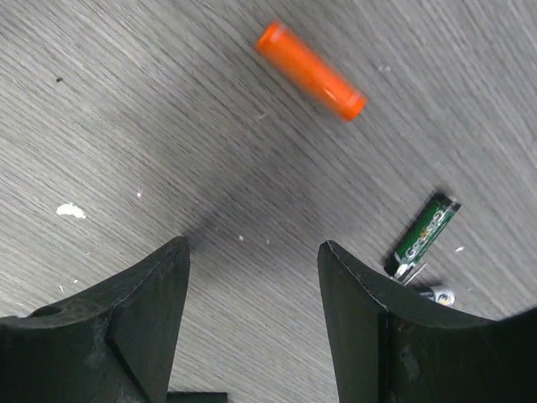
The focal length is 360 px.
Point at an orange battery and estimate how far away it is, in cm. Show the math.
Pixel: (280, 46)
Endpoints: (263, 32), (359, 112)
Apparent size = √((359 − 263)² + (112 − 32)²) = 125 px
True size ≈ 4.4 cm
Depth = focal length × true size ÷ apparent size = 360 × 4.4 ÷ 125 = 12.7 cm
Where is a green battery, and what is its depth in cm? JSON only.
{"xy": [441, 207], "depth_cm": 15.3}
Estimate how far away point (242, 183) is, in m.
0.145
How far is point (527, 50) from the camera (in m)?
0.137
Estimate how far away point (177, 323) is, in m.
0.126
